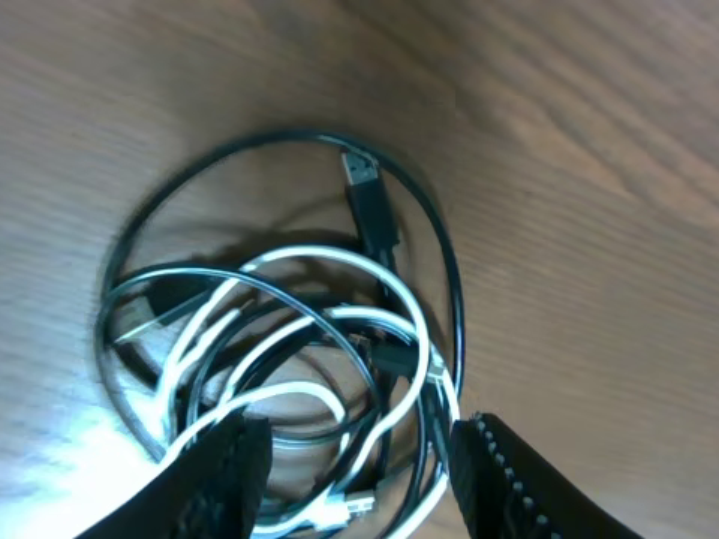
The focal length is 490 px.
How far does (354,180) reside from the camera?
0.603 ft

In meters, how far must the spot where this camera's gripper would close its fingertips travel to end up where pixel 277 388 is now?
0.098

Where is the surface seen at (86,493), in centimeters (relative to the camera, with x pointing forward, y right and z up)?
(17.8, -10.1, -8.3)

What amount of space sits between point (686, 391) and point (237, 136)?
254 millimetres

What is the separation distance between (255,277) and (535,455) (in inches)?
4.67

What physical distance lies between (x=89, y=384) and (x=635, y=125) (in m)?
0.252

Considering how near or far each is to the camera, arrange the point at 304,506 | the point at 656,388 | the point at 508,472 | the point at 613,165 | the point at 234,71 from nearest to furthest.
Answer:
1. the point at 508,472
2. the point at 234,71
3. the point at 304,506
4. the point at 613,165
5. the point at 656,388

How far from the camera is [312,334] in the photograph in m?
0.185

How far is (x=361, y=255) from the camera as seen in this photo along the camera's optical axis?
0.190 metres

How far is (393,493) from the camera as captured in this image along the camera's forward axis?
21.2 cm

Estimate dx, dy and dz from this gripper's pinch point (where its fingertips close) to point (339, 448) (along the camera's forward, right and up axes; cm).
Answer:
(10.6, -0.8, -4.0)

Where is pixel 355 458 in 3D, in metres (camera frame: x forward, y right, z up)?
(0.195, -0.002, -0.076)

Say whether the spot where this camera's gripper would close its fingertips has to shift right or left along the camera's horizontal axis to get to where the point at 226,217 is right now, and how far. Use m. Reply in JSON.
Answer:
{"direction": "left", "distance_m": 0.048}

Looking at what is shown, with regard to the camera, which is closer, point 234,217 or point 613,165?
point 234,217

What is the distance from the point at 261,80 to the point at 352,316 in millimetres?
93

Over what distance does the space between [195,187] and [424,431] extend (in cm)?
13.2

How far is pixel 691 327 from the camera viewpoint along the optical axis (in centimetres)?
24.6

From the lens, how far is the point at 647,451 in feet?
0.820

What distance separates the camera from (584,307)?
22.7 cm

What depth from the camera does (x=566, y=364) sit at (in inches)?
8.99

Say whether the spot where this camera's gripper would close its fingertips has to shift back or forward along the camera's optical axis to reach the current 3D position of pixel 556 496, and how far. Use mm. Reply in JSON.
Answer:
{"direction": "back", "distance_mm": 31}

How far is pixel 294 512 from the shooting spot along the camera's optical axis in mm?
193

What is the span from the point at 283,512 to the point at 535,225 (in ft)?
0.528

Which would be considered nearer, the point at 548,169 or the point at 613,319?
the point at 548,169

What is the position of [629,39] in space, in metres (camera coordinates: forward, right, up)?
(0.213, 0.120, 0.102)

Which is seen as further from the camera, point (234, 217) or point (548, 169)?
point (548, 169)

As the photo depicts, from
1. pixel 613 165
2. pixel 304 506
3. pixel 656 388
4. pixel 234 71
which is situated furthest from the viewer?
pixel 656 388
